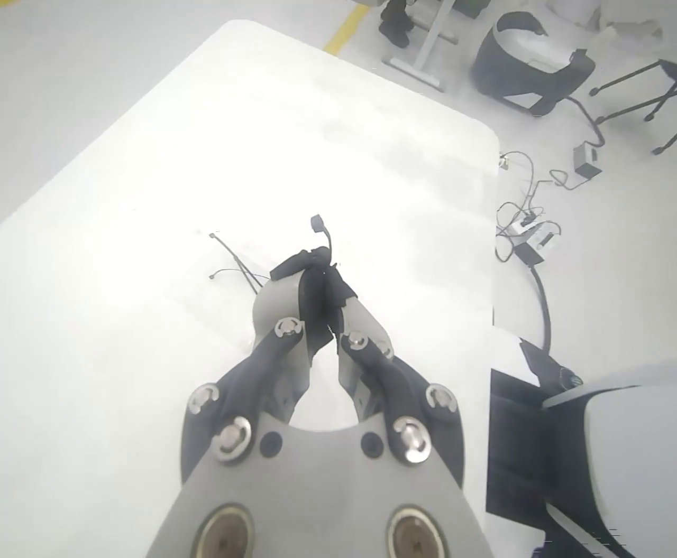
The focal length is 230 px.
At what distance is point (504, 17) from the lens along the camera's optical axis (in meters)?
1.582

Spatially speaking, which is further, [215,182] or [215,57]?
[215,57]

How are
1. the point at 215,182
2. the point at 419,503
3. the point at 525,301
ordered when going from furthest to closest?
1. the point at 525,301
2. the point at 215,182
3. the point at 419,503

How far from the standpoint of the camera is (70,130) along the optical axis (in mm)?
1050

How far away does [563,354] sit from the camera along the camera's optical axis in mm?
1132

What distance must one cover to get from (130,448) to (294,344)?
24.6cm

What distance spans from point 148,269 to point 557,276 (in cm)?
181.0

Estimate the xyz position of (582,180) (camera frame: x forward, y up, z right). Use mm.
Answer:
(1616, 659, 1760)

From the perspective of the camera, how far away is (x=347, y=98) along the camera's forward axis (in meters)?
0.450

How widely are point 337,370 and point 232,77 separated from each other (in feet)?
1.666

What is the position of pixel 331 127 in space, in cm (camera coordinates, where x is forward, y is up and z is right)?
(41.4, 26.3, 1.1)

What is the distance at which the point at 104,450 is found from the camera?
0.210 meters

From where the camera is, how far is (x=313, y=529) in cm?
4.5

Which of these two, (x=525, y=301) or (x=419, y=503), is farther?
(x=525, y=301)

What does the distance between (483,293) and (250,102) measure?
1.584ft

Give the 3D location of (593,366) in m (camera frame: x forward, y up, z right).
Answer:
(1.134, -0.432, 1.286)

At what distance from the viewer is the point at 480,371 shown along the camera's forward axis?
30.0cm

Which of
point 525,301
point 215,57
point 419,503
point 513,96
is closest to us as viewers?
point 419,503

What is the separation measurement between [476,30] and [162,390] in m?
3.273

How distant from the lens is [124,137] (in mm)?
331

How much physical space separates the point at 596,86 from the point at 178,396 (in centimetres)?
360.7

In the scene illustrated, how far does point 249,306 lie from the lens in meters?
0.278

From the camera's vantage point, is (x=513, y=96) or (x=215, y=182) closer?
(x=215, y=182)
